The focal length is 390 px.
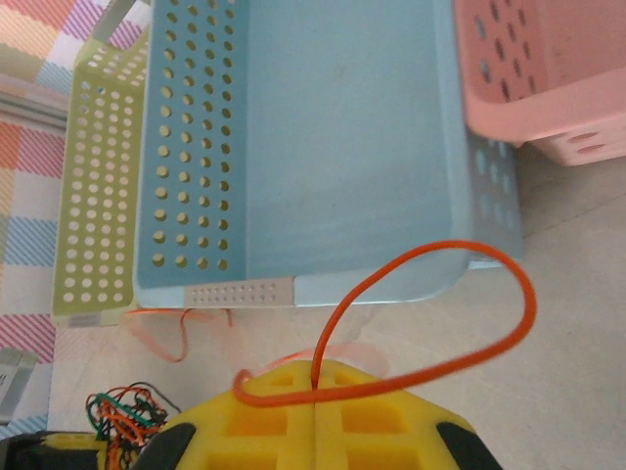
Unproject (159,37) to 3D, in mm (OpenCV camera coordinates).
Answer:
(-105, -140, 269)

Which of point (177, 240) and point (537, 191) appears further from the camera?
point (177, 240)

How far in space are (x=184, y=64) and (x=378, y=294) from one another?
24.6 cm

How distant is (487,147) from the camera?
120mm

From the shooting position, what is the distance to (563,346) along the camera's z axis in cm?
14.9

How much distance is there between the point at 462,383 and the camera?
0.174m

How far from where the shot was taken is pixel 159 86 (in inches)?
10.38

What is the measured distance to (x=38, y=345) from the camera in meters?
0.682

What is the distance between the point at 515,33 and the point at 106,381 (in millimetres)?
528

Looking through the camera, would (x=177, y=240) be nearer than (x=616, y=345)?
No

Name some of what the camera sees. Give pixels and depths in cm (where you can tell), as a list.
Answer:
- orange strand (489,265)
- blue basket (333,128): 24.4 cm

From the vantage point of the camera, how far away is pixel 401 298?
10.7 centimetres

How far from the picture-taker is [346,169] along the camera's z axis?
0.762 feet

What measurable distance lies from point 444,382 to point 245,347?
15.4cm

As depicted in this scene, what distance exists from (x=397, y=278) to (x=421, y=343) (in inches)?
3.82

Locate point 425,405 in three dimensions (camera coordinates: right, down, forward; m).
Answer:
(0.021, 0.030, 0.069)

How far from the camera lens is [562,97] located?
87 mm
